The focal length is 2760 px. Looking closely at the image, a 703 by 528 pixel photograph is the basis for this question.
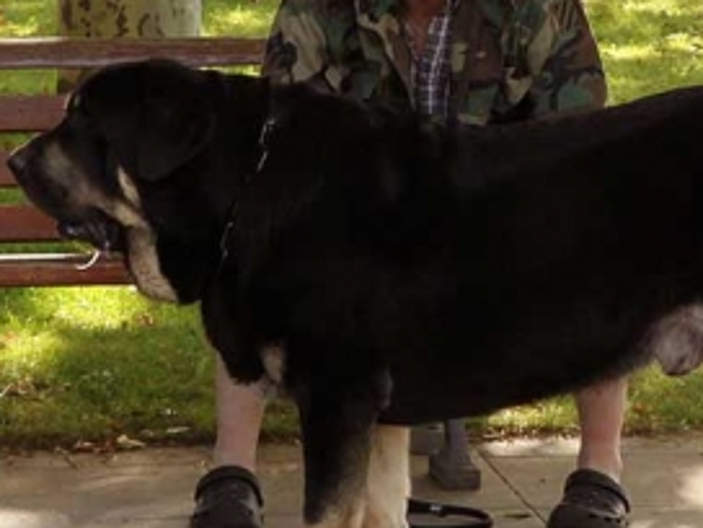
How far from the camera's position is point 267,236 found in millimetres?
6252

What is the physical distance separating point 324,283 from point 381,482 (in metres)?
0.58

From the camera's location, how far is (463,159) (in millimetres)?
6351

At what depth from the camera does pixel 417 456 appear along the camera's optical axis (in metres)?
7.83

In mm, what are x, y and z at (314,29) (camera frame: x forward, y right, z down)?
(6996, -95, -593)

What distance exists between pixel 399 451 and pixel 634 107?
100 cm

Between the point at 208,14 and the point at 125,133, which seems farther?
the point at 208,14

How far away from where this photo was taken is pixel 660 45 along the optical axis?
13.4 m

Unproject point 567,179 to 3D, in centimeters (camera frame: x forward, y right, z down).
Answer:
(632, 49, -19)

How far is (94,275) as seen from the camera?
7.85 m

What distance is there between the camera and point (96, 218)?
6.29 metres

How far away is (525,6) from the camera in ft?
23.0

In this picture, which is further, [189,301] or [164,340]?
[164,340]

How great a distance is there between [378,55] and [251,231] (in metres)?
0.91

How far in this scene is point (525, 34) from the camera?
7027mm

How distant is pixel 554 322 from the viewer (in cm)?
635

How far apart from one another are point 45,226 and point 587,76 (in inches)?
67.2

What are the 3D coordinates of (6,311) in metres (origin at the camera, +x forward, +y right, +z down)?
(9.15, -1.14, 0.16)

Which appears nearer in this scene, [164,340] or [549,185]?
[549,185]

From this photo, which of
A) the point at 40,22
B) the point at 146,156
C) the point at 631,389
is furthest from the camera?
the point at 40,22

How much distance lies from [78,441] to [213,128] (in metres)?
1.94

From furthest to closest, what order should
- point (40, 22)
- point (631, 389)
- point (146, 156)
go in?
point (40, 22) > point (631, 389) > point (146, 156)

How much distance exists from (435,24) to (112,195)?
1.19 meters
